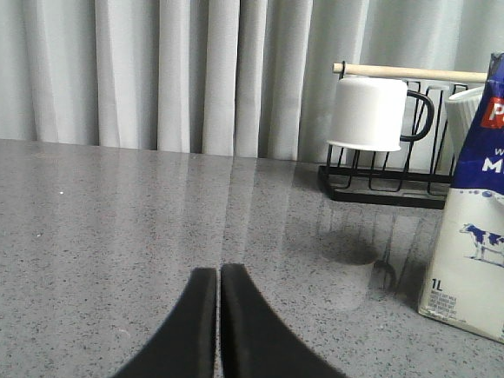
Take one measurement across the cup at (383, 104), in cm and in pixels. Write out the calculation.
Physical size ≈ 8.9 cm
Edge pixels: (376, 151), (388, 79)
Size in the image = √((388 − 376)² + (151 − 79)²) = 73 px
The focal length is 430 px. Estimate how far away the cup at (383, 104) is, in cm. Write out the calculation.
Distance from the camera = focal length × physical size ÷ size in the image = 430 × 8.9 ÷ 73 = 52.4 cm
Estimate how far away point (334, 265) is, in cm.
41.1
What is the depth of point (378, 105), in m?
0.529
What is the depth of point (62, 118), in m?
0.778
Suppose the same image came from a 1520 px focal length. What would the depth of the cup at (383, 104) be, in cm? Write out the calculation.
Distance from the camera = focal length × physical size ÷ size in the image = 1520 × 8.9 ÷ 73 = 185.3 cm
